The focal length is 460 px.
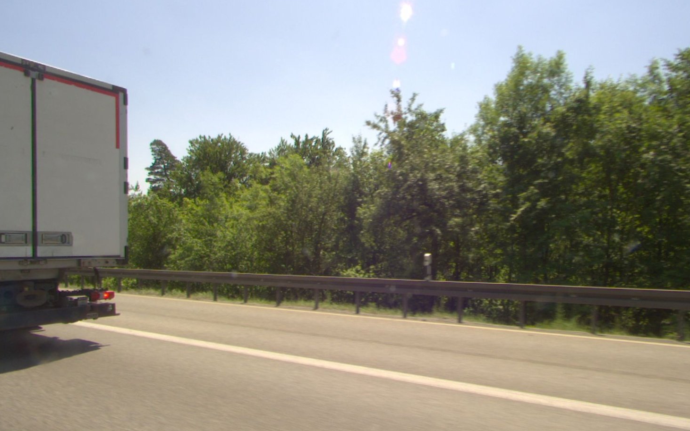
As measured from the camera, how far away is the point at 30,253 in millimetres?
6352

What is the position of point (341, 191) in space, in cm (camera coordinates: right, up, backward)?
(-13, 105, -2175)

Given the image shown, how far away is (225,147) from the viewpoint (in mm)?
57928

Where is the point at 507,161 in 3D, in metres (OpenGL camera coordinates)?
(5.62, 1.78, -15.80)

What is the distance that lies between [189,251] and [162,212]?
398 cm

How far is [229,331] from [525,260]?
10.4 m

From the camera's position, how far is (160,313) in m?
10.9

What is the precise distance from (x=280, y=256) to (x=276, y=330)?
17.1 m

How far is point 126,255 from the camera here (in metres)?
7.31

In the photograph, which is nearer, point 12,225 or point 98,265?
point 12,225

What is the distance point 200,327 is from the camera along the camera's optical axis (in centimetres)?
881

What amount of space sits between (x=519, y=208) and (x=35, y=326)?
47.1 feet

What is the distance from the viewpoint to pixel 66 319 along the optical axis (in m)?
6.63

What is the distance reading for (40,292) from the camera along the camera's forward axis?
643 centimetres

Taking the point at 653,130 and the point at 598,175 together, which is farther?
the point at 598,175

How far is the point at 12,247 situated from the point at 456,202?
12.1m

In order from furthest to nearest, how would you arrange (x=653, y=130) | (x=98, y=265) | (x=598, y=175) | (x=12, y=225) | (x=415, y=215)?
(x=415, y=215)
(x=598, y=175)
(x=653, y=130)
(x=98, y=265)
(x=12, y=225)

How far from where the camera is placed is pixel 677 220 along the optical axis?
15662mm

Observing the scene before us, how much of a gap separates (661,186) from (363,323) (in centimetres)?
1185

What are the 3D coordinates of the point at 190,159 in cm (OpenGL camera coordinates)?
(-1955, 672, -6113)

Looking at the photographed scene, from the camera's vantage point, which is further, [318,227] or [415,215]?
[318,227]

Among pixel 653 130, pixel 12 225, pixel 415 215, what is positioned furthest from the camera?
pixel 415 215

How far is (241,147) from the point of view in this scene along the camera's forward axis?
6233cm
